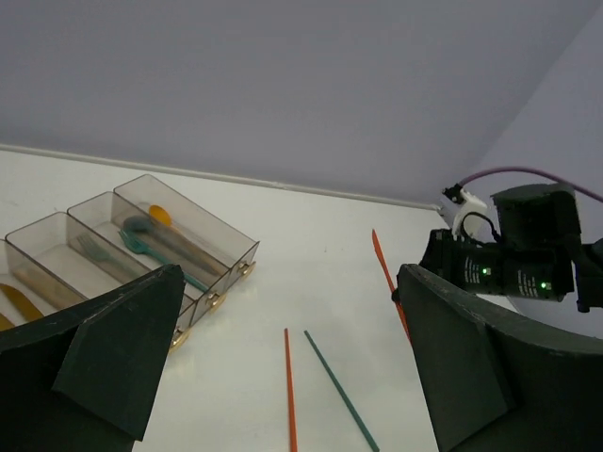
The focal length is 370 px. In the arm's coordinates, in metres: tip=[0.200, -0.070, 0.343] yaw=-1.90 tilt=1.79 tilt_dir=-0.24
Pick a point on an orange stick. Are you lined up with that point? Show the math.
Orange stick: at (287, 350)
Where the gripper would land if it went straight down: below the image
Offset right in the image: about 0.110 m
Offset up in the image: about 0.208 m
Image right, in the arm's axes = (cos(yaw), sin(yaw)) = (cos(-1.90), sin(-1.90)) = (-0.323, -0.946)
Image up, in the arm's axes = (-sin(yaw), cos(yaw)) = (0.946, -0.323)
Move = offset right * image right + offset up * image up = 0.110 * (-0.323, -0.946) + 0.208 * (0.946, -0.323) = (0.161, -0.171) m
New position = tip + move = (0.200, -0.070) + (0.161, -0.171) = (0.361, -0.241) m
Length of the move = sqrt(0.161^2 + (-0.171)^2) = 0.235 m
Lined up (within 0.02 m)? 0.235 >= 0.02, so no
